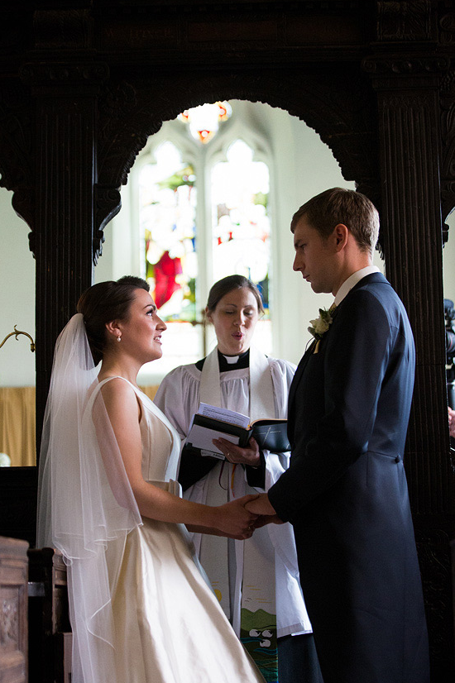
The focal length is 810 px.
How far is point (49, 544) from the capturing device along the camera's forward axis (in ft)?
10.1

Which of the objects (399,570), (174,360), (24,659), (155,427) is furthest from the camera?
(174,360)

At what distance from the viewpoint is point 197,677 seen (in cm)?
279

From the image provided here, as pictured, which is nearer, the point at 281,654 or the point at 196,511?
the point at 196,511

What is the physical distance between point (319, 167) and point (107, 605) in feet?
32.6

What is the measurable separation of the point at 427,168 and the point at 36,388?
2.21 m

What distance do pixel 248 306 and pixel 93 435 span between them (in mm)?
1556

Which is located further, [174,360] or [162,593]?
[174,360]

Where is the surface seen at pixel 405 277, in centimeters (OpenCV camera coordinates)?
(87, -31, 399)

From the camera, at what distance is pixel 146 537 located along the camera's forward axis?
10.1 feet

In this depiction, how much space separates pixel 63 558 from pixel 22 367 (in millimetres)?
8929

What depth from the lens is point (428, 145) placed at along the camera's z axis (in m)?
4.09

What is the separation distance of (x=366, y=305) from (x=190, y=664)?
1.39 metres

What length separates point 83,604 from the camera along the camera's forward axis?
9.13 ft

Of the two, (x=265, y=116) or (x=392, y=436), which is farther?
(x=265, y=116)

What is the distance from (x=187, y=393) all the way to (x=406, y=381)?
171 centimetres

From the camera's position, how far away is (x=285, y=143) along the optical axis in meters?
12.3

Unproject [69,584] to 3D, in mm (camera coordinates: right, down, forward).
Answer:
(-556, 851, 2824)

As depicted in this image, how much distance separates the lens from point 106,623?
2.79m

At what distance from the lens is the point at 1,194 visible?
11955 mm

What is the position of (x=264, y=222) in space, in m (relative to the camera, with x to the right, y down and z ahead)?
(0.56, -1.81, 12.41)

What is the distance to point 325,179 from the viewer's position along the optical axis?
11.9 meters

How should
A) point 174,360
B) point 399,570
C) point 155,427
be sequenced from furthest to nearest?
1. point 174,360
2. point 155,427
3. point 399,570
